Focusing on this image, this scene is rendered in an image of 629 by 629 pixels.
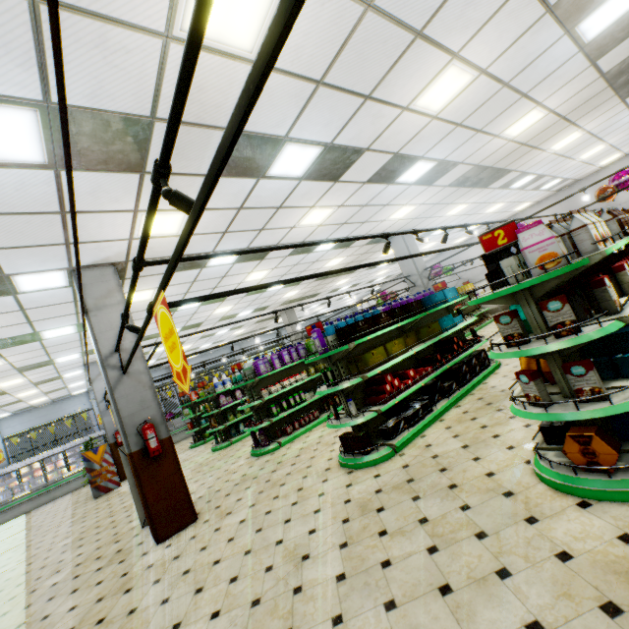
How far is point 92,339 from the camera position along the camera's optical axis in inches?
222

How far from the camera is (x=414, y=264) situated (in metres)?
11.9

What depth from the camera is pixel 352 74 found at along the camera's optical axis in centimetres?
386

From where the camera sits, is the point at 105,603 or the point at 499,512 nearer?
the point at 499,512

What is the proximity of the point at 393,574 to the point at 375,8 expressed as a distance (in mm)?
5354

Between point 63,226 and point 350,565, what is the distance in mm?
5605

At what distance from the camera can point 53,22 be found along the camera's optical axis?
1659 mm

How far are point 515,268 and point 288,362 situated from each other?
6.96 meters

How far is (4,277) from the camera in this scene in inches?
203

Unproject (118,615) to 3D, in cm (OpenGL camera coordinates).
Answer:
(-230, -354, -370)

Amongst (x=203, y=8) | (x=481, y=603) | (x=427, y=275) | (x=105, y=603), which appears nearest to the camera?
(x=203, y=8)

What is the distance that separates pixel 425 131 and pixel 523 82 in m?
1.74

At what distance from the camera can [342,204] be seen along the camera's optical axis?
295 inches

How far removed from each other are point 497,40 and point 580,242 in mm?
3212

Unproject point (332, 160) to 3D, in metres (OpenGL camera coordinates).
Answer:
(0.32, 2.70, -5.52)

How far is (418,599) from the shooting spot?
2.40 metres

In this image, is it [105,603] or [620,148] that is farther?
[620,148]

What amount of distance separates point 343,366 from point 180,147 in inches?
165

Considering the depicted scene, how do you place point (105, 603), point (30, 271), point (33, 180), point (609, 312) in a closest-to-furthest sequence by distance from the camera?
point (609, 312)
point (33, 180)
point (105, 603)
point (30, 271)

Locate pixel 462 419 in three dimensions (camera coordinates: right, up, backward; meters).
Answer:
(2.57, -1.82, -5.46)

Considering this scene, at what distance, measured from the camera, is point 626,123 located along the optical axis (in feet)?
31.8

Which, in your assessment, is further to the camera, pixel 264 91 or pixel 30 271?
pixel 30 271

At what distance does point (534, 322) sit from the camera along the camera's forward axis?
3.05m
